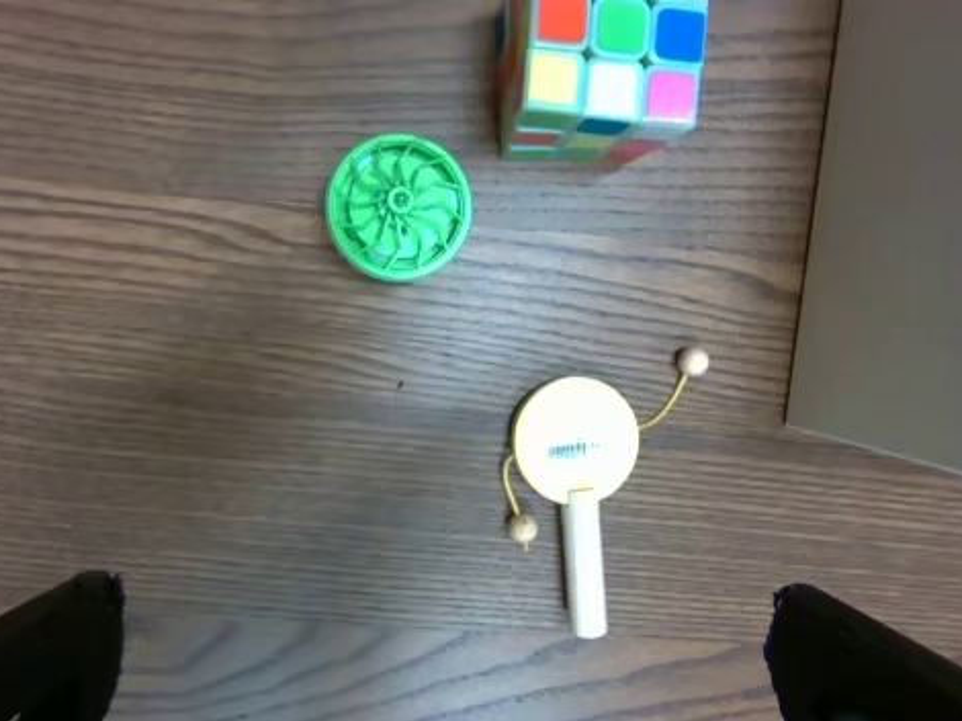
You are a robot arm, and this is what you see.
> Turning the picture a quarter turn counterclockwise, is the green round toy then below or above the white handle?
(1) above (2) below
2
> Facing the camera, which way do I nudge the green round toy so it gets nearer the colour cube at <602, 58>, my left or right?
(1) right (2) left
2
